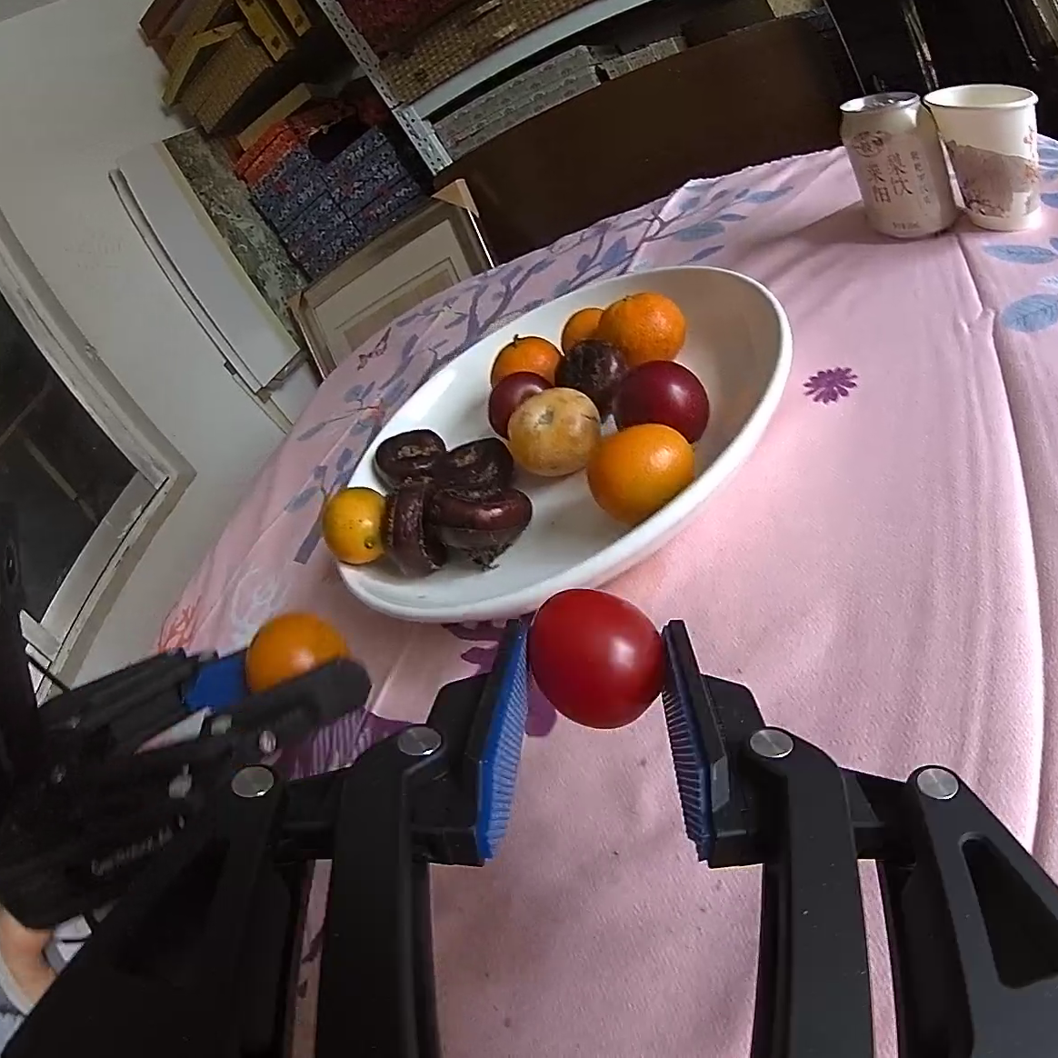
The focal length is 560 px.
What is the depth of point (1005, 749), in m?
0.106
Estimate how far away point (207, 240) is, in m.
1.152
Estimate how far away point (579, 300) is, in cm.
36.4
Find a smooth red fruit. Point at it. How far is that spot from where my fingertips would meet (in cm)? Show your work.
Where the fingertips would meet: pixel (602, 650), depth: about 12.9 cm
Smooth red fruit: pixel (597, 656), depth: about 10.9 cm
Ahead = object depth - fingertip depth = 10.9 - 12.9 = -2.0 cm
Right of the fingertips: about -0.1 cm
Down from the fingertips: about -0.4 cm
Distance = sqrt(ahead^2 + right^2 + down^2) = sqrt((-2.0)^2 + (-0.1)^2 + (-0.4)^2) = 2.0 cm
